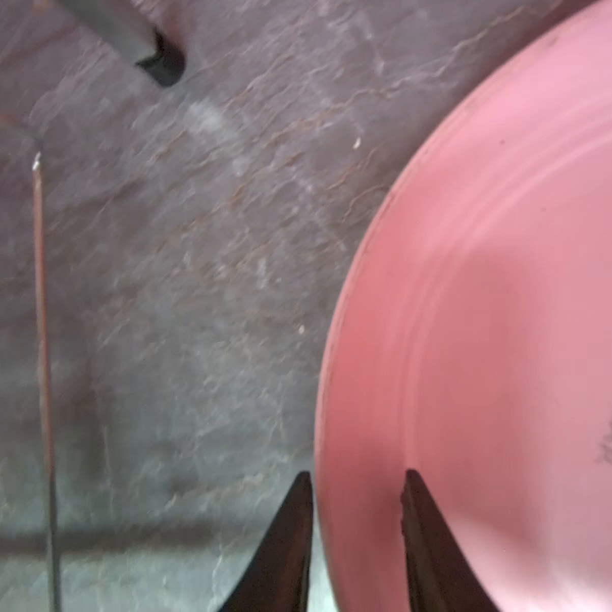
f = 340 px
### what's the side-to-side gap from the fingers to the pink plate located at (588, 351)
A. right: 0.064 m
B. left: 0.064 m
A

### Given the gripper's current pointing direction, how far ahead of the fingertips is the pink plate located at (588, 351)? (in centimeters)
1.3 cm

